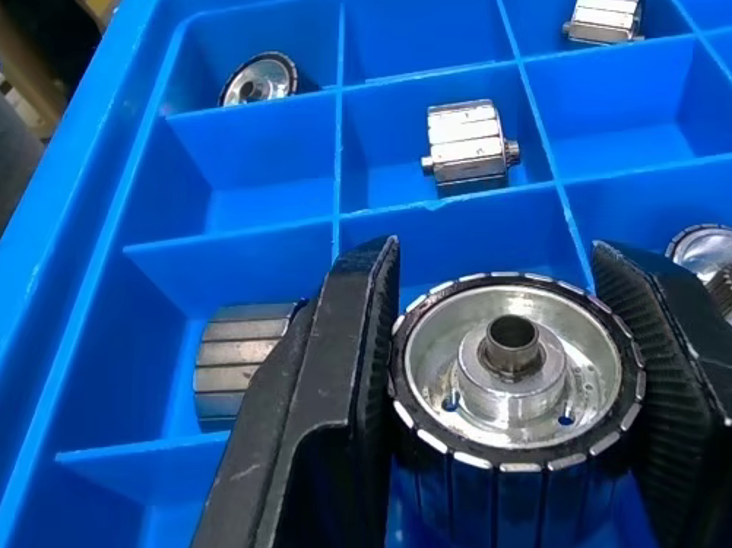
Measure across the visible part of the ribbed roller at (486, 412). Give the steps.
Physical size: about 3.0 cm
Endpoints: (396, 412), (637, 412)
Size in the image = 637 - 396 = 241 px
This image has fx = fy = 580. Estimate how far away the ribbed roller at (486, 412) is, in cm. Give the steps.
Distance = focal length * physical size / size in the image = 580 * 3.0 / 241 = 7.2 cm
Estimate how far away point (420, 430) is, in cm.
7.2
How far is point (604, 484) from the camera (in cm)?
7.3
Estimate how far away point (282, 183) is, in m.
0.18
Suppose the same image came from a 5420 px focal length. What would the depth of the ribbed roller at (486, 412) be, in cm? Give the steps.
Distance = focal length * physical size / size in the image = 5420 * 3.0 / 241 = 67.5 cm
